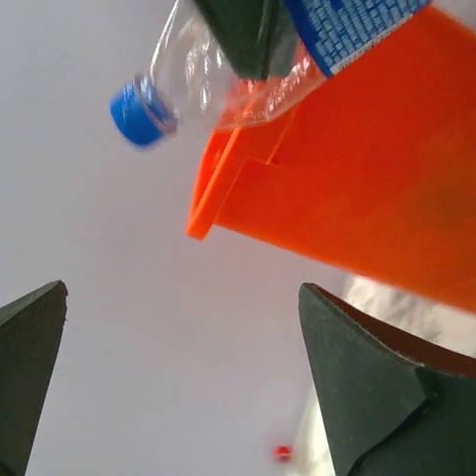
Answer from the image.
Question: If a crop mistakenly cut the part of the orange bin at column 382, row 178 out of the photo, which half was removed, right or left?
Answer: right

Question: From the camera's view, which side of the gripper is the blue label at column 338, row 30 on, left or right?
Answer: right

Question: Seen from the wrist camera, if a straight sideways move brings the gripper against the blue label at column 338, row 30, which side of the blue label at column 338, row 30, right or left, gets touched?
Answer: left

